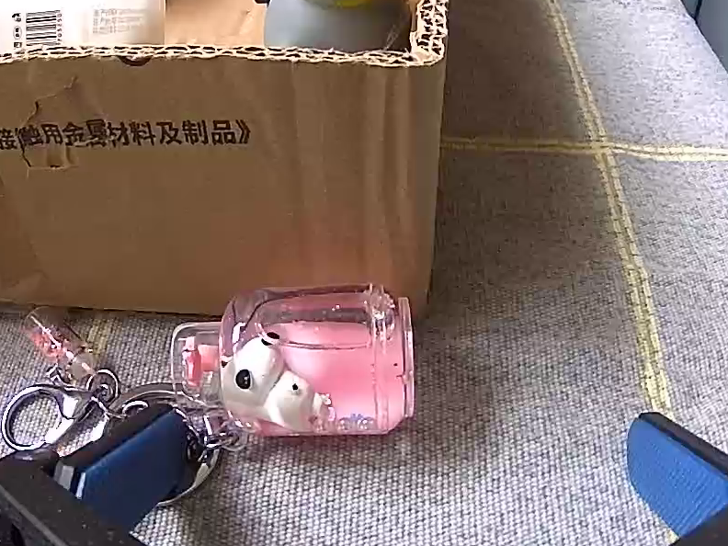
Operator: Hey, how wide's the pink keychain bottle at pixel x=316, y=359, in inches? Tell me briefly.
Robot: It measures about 1.2 in.
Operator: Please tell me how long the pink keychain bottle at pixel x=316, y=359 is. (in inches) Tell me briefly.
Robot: My estimate is 2.1 in.
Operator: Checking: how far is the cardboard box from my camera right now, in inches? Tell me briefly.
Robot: Somewhere near 5.4 in.
